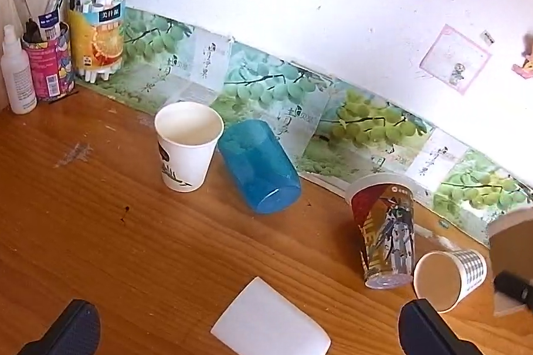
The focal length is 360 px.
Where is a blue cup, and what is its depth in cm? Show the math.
Position in the image: (260, 166)
Opposite edges: (235, 124), (283, 208)
Size in the image = sqrt((283 - 235)^2 + (208 - 124)^2) = 97 px
True size ≈ 11.2 cm
Distance from the camera = focal length * true size / size in the image = 360 * 11.2 / 97 = 41.6 cm
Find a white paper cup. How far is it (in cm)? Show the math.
Position in the image: (187, 129)
Opposite edges: (185, 101), (198, 187)
Size in the image = sqrt((198 - 185)^2 + (187 - 101)^2) = 87 px
True size ≈ 9.9 cm
Distance from the camera = focal length * true size / size in the image = 360 * 9.9 / 87 = 41.0 cm
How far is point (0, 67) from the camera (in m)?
0.38
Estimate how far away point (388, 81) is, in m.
0.43
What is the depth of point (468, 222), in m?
0.49
